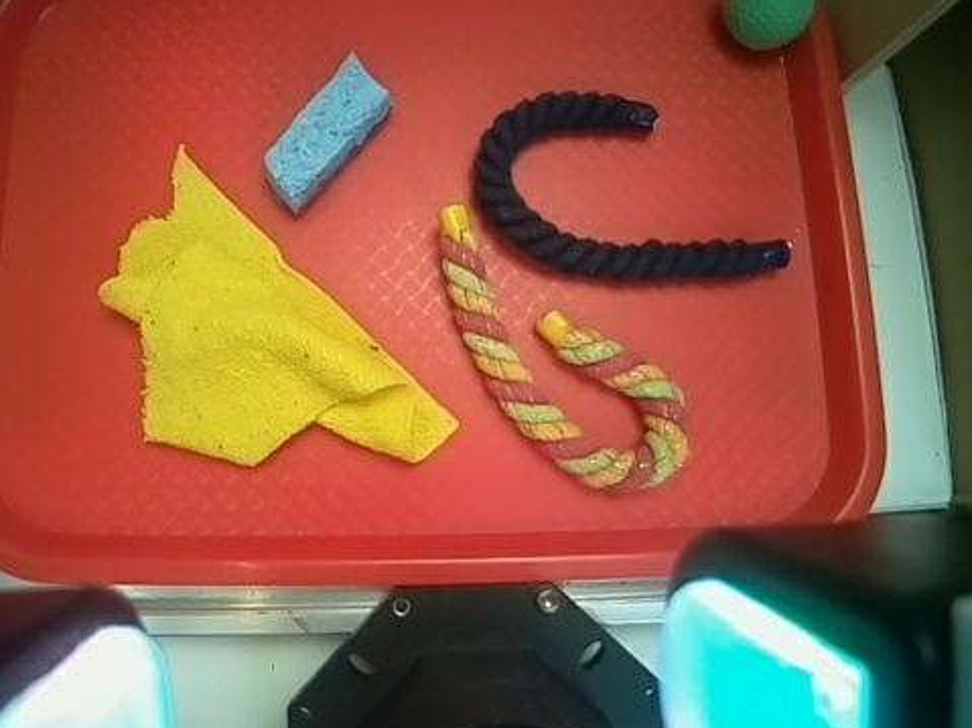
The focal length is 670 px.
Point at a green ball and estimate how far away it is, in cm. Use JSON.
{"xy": [770, 1], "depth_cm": 28.0}
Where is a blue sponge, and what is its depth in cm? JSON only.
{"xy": [327, 132], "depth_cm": 28.6}
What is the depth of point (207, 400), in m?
0.274
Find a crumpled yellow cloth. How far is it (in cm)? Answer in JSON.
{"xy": [254, 339], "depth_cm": 27.0}
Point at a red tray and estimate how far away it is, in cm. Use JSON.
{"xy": [412, 532], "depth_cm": 27.8}
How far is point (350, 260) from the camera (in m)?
0.292
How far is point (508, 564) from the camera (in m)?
0.263
